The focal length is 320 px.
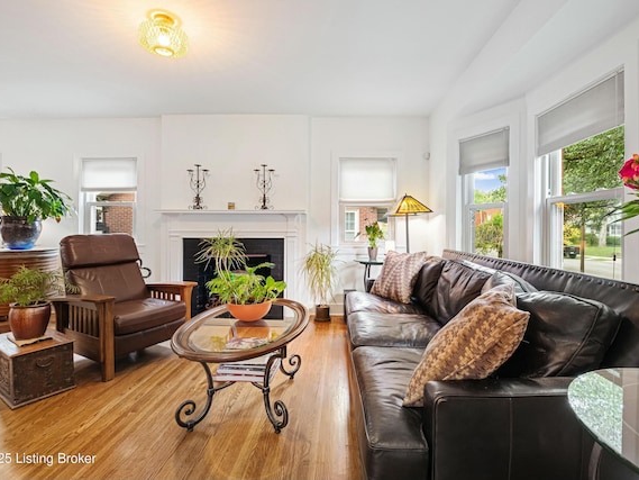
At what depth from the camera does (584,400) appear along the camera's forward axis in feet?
2.66

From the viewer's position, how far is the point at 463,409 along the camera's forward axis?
0.95 meters

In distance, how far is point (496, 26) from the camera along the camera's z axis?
91.2 inches

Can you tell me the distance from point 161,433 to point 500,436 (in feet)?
5.49

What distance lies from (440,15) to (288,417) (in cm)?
281

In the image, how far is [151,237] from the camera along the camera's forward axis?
4.42 meters

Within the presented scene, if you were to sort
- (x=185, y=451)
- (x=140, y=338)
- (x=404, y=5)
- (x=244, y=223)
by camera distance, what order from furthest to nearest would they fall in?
1. (x=244, y=223)
2. (x=140, y=338)
3. (x=404, y=5)
4. (x=185, y=451)

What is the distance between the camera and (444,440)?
948 millimetres

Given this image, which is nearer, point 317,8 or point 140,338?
point 317,8

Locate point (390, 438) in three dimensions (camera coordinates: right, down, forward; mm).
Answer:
(226, 631, 1005)

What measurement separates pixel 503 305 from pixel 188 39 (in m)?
2.77

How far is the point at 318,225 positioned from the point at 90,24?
2.87 meters

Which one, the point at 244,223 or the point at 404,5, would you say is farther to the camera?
the point at 244,223

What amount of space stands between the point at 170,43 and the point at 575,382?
285 centimetres

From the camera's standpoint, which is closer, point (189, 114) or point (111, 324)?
point (111, 324)

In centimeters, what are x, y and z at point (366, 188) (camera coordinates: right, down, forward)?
(64, -70, 430)

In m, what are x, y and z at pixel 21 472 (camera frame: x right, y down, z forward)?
(-1.34, 1.05, 1.49)

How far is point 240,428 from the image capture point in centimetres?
177

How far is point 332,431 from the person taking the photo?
1.75m

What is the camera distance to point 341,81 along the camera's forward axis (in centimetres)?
322

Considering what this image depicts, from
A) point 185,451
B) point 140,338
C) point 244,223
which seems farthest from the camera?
point 244,223

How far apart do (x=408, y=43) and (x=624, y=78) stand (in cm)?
145

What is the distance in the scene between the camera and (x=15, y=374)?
2.01m
